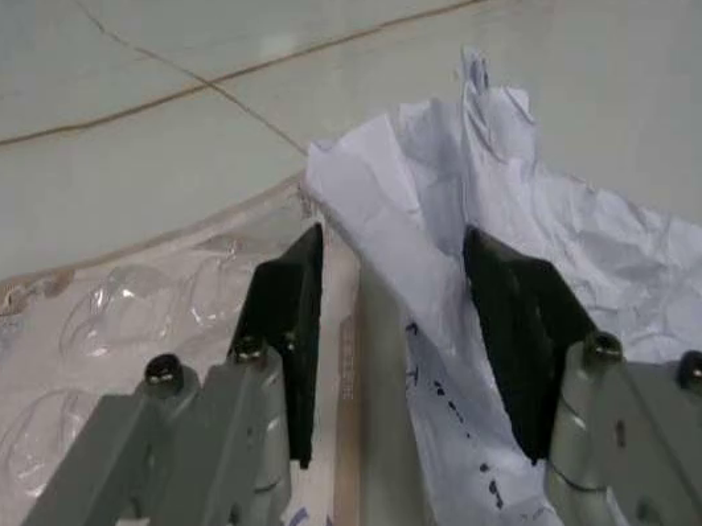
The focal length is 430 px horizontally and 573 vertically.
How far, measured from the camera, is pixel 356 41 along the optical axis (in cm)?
28.7

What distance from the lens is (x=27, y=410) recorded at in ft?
0.55

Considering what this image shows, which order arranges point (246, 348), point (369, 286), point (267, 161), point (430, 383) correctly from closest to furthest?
point (246, 348) → point (430, 383) → point (369, 286) → point (267, 161)

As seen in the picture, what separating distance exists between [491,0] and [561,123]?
0.11 meters

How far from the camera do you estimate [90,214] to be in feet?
0.74

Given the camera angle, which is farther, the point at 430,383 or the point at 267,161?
the point at 267,161

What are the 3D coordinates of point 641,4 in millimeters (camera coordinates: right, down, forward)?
(189, -126, 272)

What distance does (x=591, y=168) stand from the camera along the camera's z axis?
20.3 cm

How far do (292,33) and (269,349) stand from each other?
0.831 ft

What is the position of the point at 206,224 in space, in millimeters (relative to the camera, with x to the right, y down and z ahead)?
(-72, -15, 212)

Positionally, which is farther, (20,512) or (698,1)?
(698,1)

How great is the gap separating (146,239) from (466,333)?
0.528 ft

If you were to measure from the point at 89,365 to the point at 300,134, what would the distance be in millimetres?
136

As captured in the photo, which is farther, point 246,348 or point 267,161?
point 267,161

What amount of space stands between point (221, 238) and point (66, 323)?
0.240 ft

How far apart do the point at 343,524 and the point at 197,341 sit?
8.2 cm

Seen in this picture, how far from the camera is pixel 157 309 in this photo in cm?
18.7

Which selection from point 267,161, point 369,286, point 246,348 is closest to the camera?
point 246,348

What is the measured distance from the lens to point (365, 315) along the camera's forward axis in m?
0.17

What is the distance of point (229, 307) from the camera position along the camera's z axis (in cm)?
18.3

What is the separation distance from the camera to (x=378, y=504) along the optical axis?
0.14 m

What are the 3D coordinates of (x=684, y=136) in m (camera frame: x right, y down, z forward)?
(0.164, -0.046, 0.207)

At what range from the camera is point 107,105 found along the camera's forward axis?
0.924 ft
